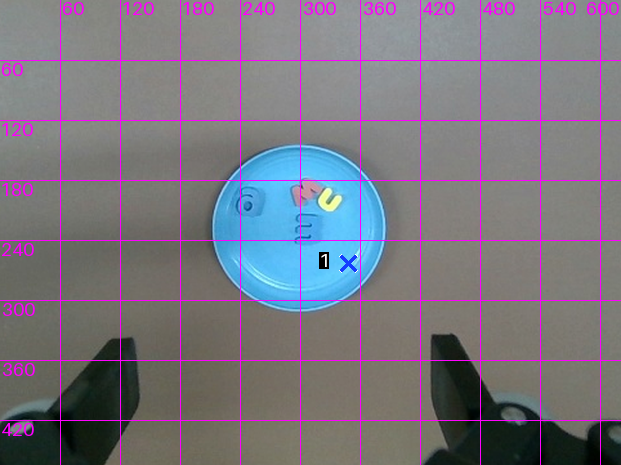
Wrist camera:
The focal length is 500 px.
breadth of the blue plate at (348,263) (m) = 0.20
